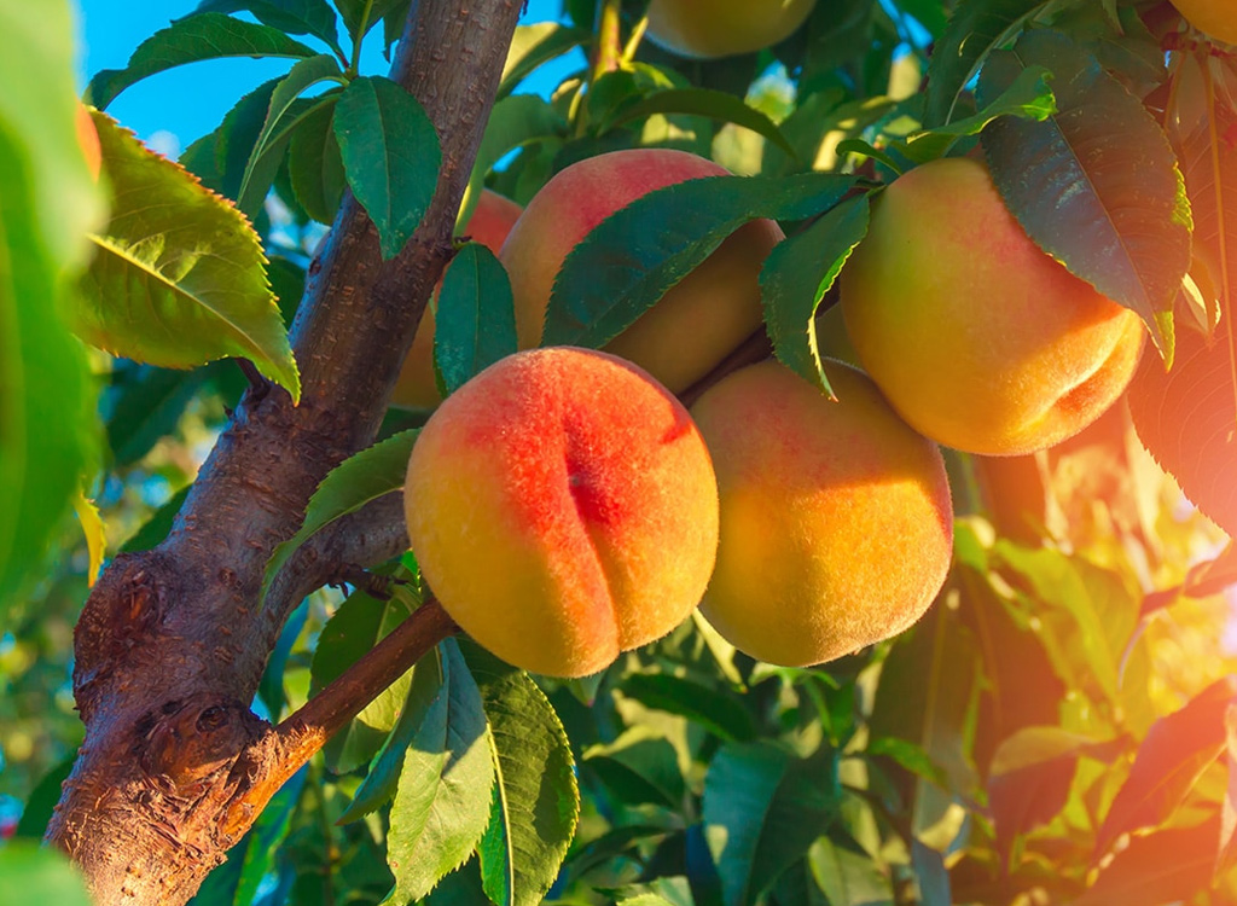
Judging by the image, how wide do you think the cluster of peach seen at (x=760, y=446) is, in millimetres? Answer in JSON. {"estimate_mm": 176}
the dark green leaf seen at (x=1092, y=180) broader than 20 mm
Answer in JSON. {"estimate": true}
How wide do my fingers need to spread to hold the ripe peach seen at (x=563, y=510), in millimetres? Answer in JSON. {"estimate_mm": 69}
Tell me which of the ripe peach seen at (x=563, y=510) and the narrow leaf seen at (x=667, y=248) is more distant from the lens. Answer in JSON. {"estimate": "narrow leaf"}
